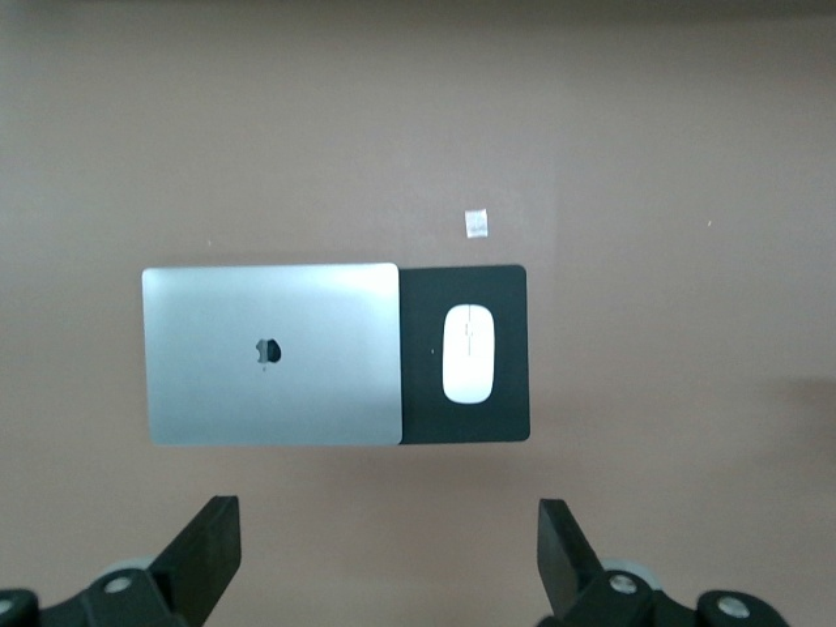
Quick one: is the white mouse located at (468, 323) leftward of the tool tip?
nope
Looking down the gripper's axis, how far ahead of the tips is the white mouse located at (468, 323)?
43 centimetres
